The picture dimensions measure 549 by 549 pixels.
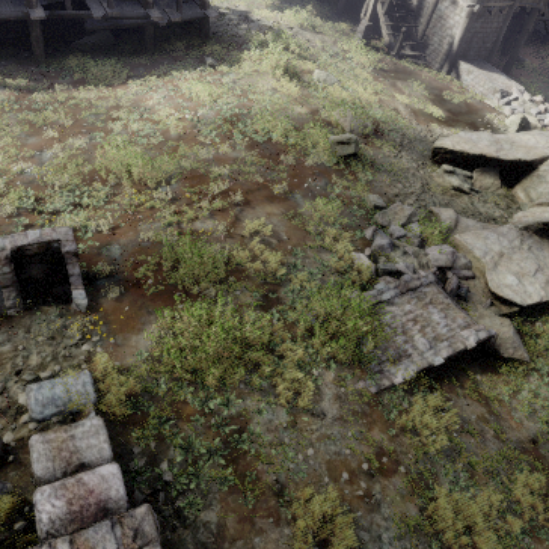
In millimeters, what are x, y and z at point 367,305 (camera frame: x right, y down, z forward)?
(1798, 582, 9271)

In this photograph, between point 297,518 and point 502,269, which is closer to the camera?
point 297,518

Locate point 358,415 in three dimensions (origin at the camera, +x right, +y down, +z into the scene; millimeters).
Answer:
(1433, 2380, 8255)

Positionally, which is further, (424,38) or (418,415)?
(424,38)

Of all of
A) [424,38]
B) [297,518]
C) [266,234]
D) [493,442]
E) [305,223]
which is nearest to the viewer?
[297,518]

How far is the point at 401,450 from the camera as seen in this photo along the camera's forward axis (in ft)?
26.5

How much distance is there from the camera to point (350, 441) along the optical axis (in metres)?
7.85

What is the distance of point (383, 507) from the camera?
7235 millimetres

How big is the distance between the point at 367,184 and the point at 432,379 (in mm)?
7002

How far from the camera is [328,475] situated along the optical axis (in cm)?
729

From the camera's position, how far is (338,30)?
25740 mm

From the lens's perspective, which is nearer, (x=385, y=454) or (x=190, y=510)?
(x=190, y=510)

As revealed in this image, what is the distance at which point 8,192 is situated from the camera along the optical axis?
11.8 metres

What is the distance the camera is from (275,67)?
741 inches

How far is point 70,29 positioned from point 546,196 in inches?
769

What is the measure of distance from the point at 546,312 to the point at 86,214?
11344 mm

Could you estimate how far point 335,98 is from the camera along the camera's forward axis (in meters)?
18.1

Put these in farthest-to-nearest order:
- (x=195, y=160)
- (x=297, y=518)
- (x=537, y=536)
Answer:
(x=195, y=160)
(x=537, y=536)
(x=297, y=518)

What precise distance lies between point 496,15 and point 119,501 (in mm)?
27393

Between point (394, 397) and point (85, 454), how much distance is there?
5.26 metres

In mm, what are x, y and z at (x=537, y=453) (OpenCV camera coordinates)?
(4849, 3271, 8890)

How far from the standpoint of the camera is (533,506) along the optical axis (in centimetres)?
800

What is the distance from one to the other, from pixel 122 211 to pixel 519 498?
385 inches
